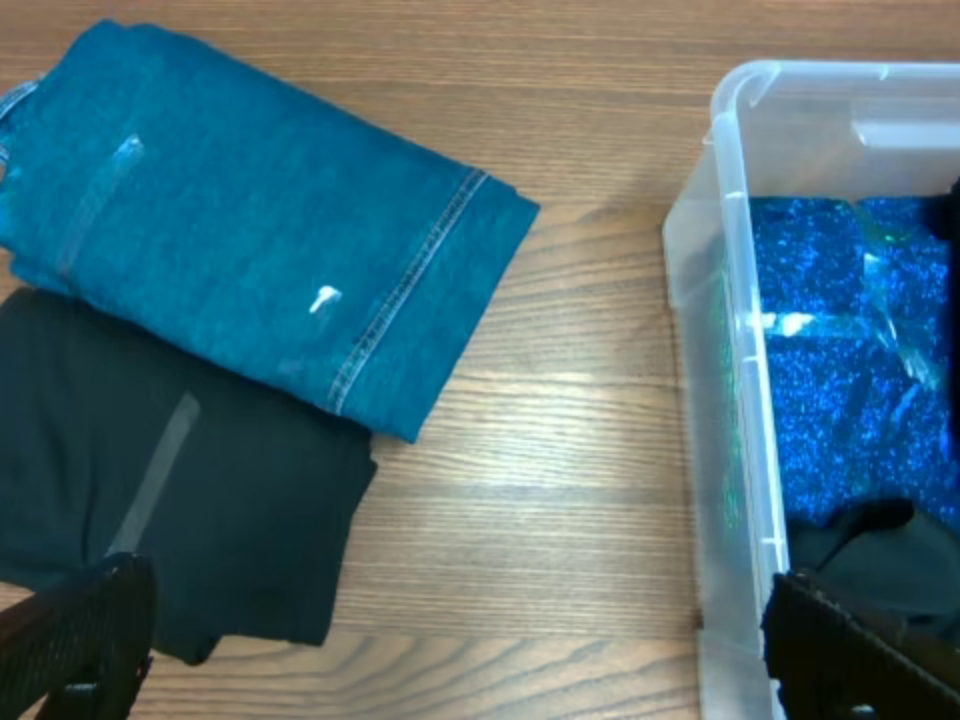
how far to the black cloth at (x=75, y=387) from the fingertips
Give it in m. 0.354m.
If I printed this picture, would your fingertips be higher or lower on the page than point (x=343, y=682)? Higher.
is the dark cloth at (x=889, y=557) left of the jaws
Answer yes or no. No.
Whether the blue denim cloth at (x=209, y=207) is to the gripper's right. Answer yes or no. No.
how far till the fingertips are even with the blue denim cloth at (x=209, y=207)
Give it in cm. 30.9cm.
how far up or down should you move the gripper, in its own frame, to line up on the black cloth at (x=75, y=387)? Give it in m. Down by 0.104m.
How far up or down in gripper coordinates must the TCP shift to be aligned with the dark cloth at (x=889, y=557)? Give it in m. Down by 0.162m.
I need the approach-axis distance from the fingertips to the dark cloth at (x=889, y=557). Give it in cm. 18.2cm.
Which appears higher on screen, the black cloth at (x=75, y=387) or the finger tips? The black cloth at (x=75, y=387).
